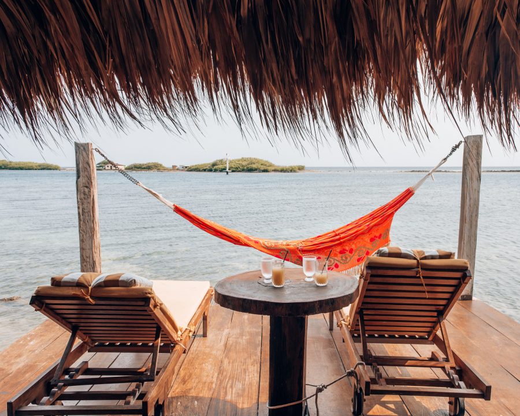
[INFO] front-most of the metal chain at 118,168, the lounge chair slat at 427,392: the lounge chair slat
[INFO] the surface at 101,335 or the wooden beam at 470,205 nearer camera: the surface at 101,335
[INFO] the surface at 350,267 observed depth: 4.30 m
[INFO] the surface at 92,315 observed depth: 2.73 m
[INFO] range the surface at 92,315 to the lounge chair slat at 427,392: 2.01 m
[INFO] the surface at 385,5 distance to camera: 1.84 m
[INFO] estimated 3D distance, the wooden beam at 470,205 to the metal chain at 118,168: 3.23 m
